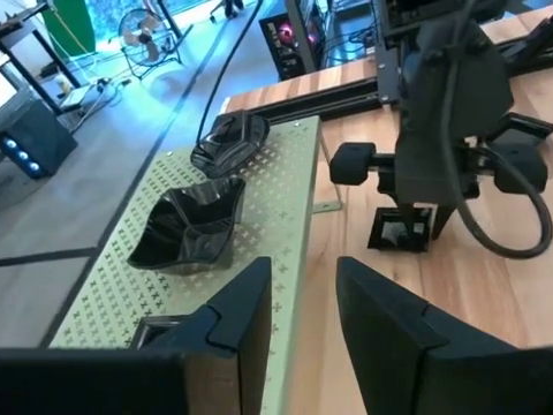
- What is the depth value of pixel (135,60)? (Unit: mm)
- ~3891 mm
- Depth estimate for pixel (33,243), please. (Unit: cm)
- ~242.9 cm
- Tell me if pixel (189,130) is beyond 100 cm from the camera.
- Yes
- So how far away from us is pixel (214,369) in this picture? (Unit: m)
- ~0.044 m
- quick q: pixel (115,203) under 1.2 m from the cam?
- No
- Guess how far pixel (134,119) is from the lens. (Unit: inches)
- ~128.4 in
